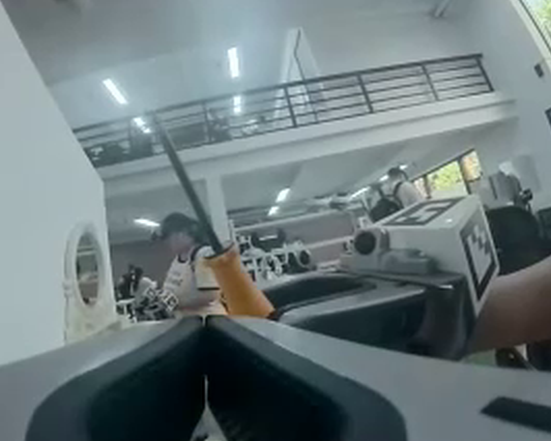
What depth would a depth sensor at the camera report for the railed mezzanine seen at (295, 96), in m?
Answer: 5.05 meters.
